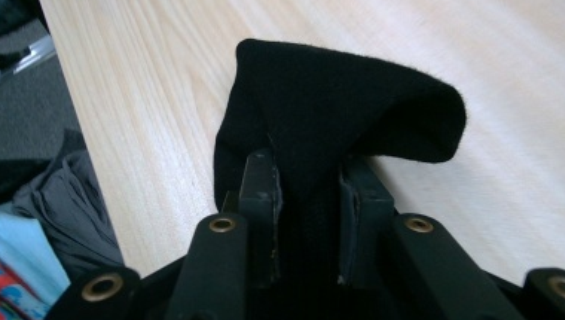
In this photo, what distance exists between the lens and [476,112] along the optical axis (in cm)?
13.8

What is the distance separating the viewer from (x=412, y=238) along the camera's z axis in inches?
2.57

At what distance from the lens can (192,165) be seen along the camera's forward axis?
0.156 meters

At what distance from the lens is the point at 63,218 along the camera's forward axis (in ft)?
0.737

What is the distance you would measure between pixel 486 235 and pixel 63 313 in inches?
5.23

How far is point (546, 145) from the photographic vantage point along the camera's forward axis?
0.422 feet

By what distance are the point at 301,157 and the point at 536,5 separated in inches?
5.72

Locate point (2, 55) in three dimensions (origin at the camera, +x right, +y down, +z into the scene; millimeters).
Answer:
(-1031, -383, 1148)

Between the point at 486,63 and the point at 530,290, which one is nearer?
the point at 530,290

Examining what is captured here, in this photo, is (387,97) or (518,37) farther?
(518,37)

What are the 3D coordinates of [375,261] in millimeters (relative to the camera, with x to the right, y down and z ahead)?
(22, 24, 76)

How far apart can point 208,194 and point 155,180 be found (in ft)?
0.098

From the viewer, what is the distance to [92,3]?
0.682 feet

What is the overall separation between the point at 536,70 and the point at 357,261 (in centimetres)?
12.5

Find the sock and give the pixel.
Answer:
[332, 101]

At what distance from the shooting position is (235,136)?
121 millimetres

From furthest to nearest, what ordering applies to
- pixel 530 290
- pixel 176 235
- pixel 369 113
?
pixel 176 235 > pixel 369 113 > pixel 530 290

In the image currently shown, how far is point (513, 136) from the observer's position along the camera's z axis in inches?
5.19
